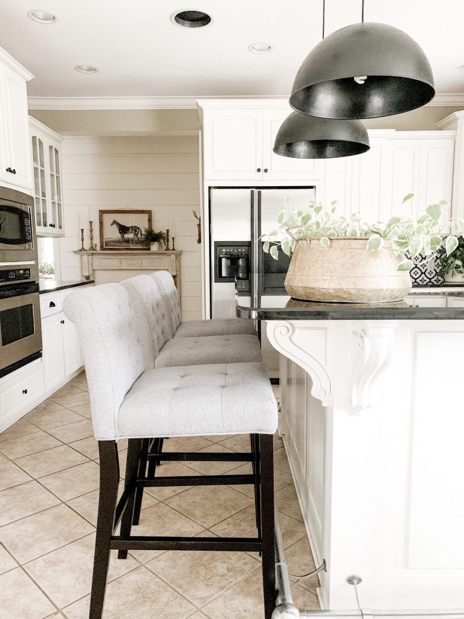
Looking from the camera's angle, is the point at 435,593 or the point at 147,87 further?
the point at 147,87

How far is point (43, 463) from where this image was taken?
2482 millimetres

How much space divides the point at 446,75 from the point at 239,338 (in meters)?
3.34

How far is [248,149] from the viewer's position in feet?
12.5

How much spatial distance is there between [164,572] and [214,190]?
299 centimetres

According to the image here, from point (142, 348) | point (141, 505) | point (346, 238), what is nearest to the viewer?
point (346, 238)

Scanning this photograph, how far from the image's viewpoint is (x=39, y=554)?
1709mm

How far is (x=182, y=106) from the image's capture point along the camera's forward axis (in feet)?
14.5

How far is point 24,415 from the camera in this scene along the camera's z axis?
10.7 feet

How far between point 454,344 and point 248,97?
3.81 meters

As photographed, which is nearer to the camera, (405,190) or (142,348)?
(142,348)

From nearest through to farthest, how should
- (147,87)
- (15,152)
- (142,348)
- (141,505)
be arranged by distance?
1. (142,348)
2. (141,505)
3. (15,152)
4. (147,87)

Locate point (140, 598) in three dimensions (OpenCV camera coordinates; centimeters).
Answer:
(-31, 97, 148)

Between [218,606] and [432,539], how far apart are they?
28.0 inches

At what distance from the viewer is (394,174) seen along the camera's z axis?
4176 mm

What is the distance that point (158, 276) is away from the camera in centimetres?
248

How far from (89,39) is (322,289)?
9.91 ft

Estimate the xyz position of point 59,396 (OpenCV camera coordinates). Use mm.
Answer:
(-1457, 733, 3725)

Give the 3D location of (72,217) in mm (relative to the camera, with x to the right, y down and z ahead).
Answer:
(-1978, -1133, 5457)

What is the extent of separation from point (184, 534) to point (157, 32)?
3165mm

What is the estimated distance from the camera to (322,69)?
1101mm

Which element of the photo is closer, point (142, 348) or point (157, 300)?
point (142, 348)

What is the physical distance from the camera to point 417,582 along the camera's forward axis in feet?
4.41
